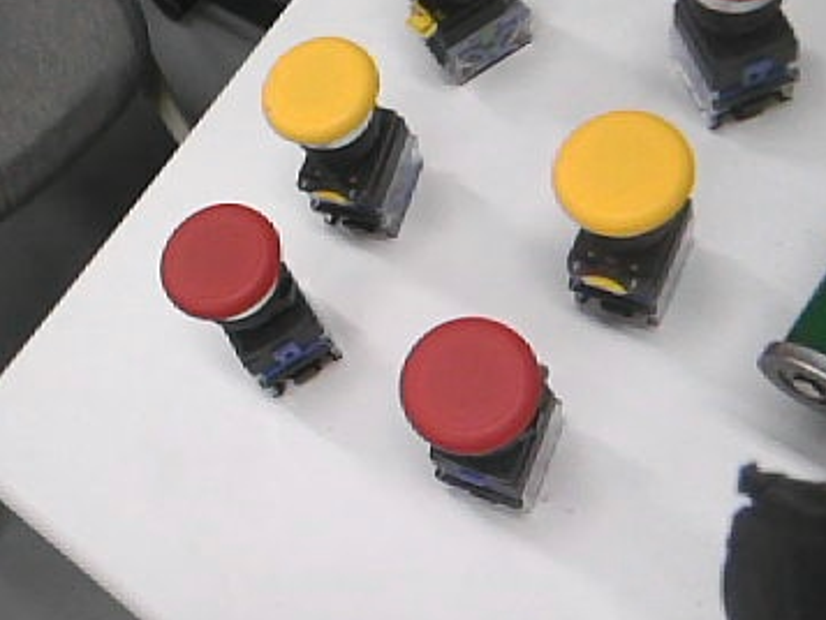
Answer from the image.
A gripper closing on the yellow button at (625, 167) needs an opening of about 3.7 centimetres.
